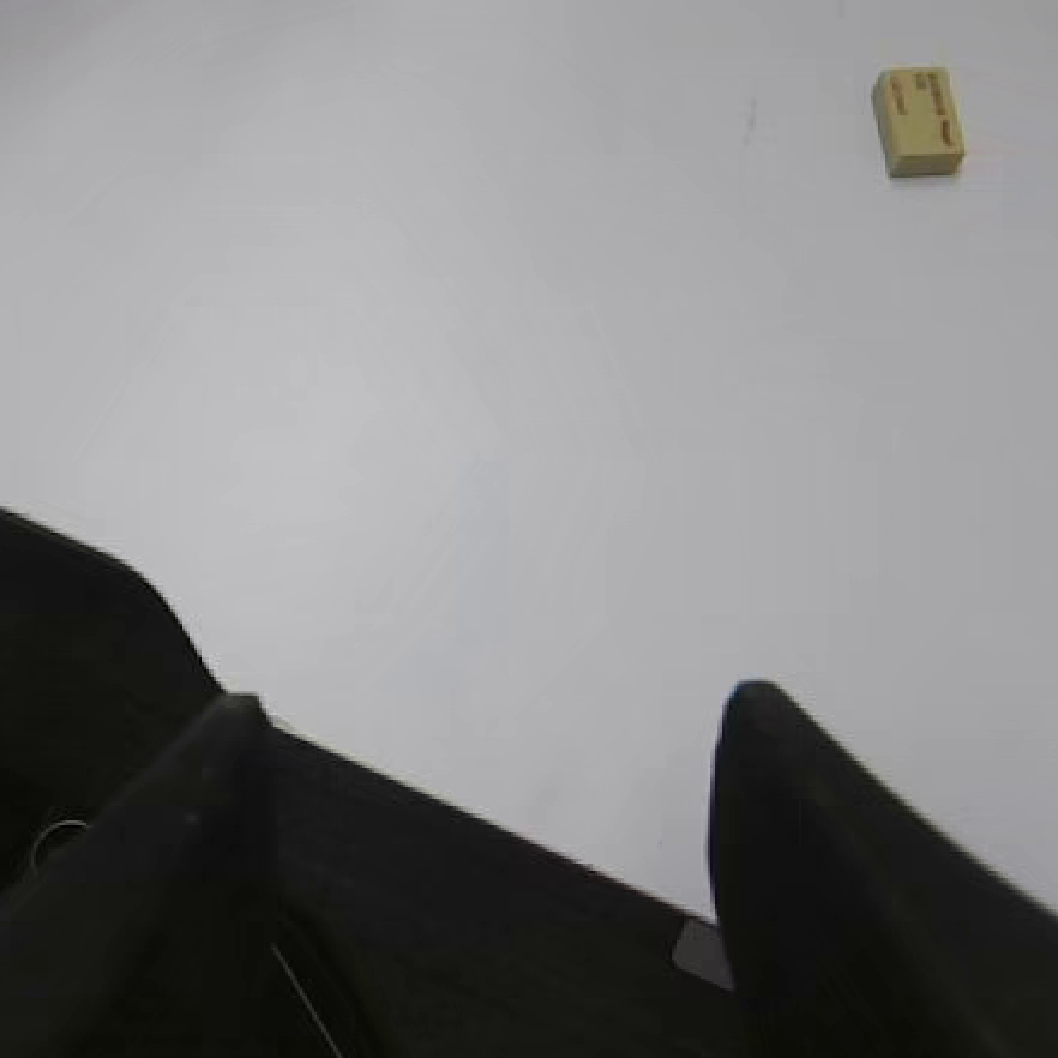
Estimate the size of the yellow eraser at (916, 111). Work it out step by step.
True span ≈ 3.4 cm
Endpoints: (907, 69), (930, 174)
Apparent span = √((930 − 907)² + (174 − 69)²) = 107 px
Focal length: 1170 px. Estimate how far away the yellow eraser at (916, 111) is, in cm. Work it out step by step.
Depth = focal length × true span ÷ apparent span = 1170 × 3.4 ÷ 107 = 37.2 cm
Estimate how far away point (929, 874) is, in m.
0.083
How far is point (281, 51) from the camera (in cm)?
37.6
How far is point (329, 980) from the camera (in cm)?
96.4
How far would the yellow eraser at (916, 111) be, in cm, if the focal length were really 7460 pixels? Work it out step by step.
Depth = focal length × true span ÷ apparent span = 7460 × 3.4 ÷ 107 = 237.0 cm
